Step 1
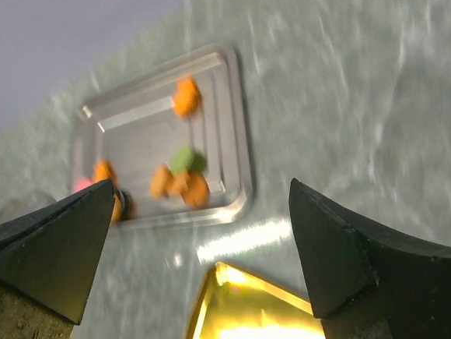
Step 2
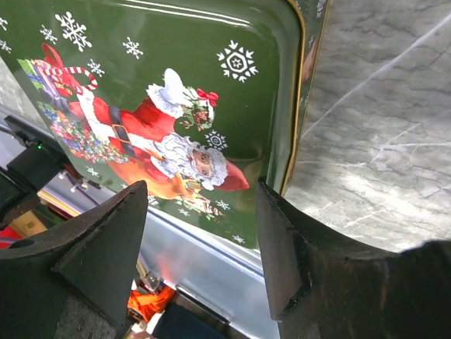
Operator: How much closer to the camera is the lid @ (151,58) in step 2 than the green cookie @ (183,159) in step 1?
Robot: 29.8 cm.
